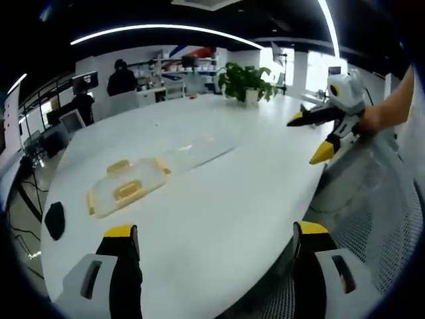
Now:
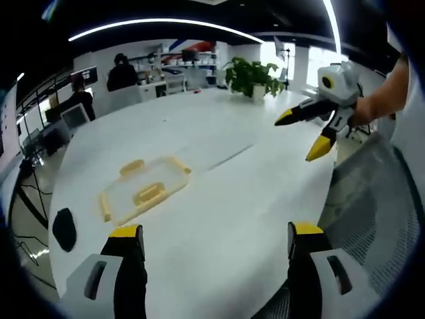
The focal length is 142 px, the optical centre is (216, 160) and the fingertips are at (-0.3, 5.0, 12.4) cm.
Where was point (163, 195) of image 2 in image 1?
[140, 192]
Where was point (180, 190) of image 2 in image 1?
[159, 188]
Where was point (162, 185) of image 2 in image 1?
[139, 183]
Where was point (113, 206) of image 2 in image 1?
[97, 201]
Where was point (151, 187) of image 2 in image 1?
[129, 184]
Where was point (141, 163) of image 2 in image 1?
[126, 163]
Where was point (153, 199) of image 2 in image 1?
[131, 195]
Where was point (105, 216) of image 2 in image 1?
[90, 209]
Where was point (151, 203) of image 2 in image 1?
[130, 198]
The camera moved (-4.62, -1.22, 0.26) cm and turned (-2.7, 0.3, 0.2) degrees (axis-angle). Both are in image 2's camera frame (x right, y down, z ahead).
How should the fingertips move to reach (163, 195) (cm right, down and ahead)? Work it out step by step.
Same point in image 1: (140, 192)
Lens distortion: too large to triangulate
Depth by eye ≈ 22.3 cm
Right of the camera ≈ -9.0 cm
Down from the camera ≈ 6.1 cm
From the fingertips = (right, down, depth) − fingertips = (-9.0, 6.1, 22.3) − (-0.3, 5.0, 12.4) = (-8.7, 1.1, 9.9) cm
If I closed now, would that point be between the fingertips? no
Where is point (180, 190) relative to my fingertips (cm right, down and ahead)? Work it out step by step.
Same point in image 1: (159, 188)
Lens distortion: too large to triangulate
Depth by eye ≈ 24.8 cm
Right of the camera ≈ -6.4 cm
Down from the camera ≈ 5.5 cm
From the fingertips = (right, down, depth) − fingertips = (-6.4, 5.5, 24.8) − (-0.3, 5.0, 12.4) = (-6.1, 0.5, 12.4) cm
If I closed now, would that point be between the fingertips? no
